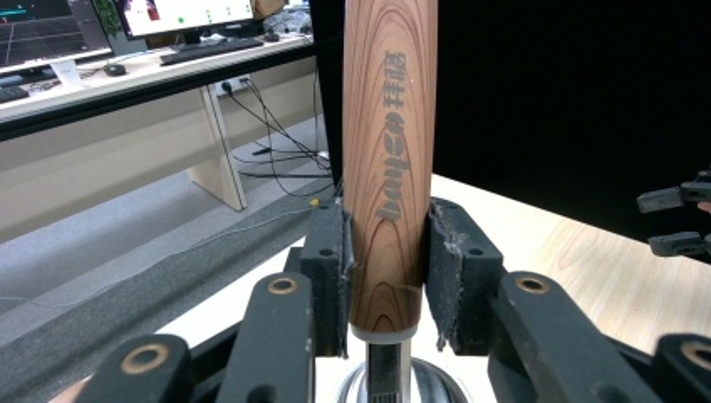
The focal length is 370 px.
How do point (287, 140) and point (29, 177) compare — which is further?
point (287, 140)

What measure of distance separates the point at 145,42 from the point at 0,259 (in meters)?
1.252

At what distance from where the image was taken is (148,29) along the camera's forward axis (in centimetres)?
169.4

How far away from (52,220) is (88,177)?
19.7 cm

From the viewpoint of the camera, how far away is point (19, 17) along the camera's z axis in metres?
1.392

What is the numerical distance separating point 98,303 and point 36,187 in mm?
496

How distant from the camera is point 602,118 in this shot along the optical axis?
2.977 ft

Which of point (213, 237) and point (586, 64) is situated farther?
point (213, 237)

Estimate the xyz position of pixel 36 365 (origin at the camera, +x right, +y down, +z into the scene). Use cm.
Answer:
(-107.9, 55.1, 122.1)

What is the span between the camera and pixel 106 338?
129.9 cm

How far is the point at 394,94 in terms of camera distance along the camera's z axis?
9.0 centimetres

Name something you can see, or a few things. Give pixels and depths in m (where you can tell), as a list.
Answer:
- desk [126, 84]
- keyboard [210, 47]: 1.741 m

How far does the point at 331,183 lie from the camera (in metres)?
2.133

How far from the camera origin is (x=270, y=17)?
2.137 m

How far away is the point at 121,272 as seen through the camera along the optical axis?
1585 mm

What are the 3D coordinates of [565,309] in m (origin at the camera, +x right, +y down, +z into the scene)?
(0.037, 0.019, 0.064)

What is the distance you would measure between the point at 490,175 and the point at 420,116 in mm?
1186

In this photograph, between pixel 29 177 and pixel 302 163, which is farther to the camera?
pixel 302 163
